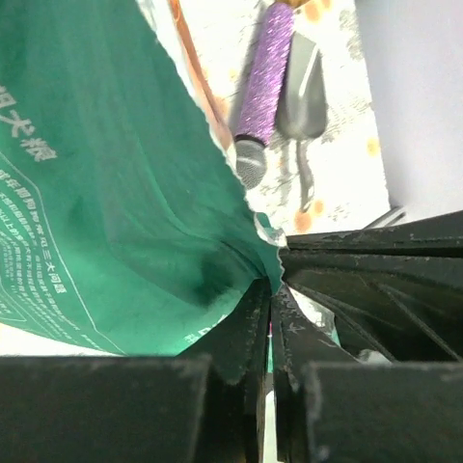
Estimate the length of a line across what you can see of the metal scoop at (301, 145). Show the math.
Actual size ≈ 23.4 cm
Endpoints: (301, 35), (301, 209)
Apparent size = 209 - 35 = 174 px
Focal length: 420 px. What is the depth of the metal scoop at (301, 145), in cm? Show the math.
Distance from the camera = focal length * actual size / apparent size = 420 * 23.4 / 174 = 56.5 cm
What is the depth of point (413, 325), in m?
0.148
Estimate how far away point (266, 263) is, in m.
0.131
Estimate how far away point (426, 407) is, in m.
0.031
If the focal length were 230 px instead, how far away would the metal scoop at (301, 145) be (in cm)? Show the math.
Distance from the camera = focal length * actual size / apparent size = 230 * 23.4 / 174 = 30.9 cm
